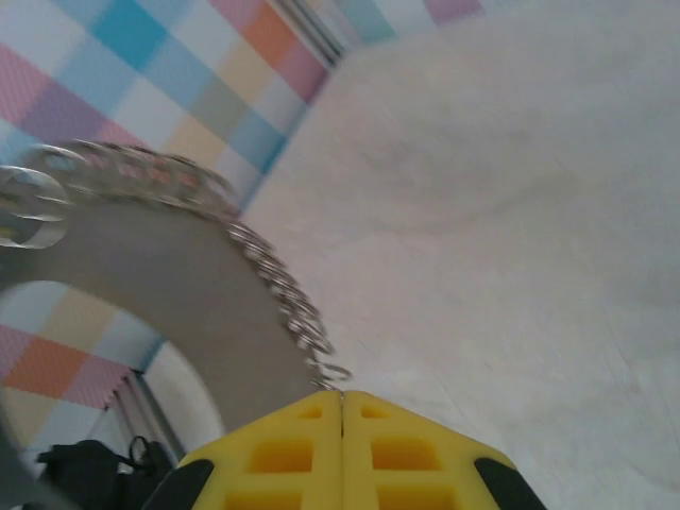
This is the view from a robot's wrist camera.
Along the viewing direction, how far away is the spot at pixel column 632, row 476 in centimetres?
24.2
Is the spot at pixel column 358, row 119 less than 50 cm from the camera? Return a boolean.
False
At what distance from the camera does the spot at pixel column 364, row 88 appear in centimetres?
68.8
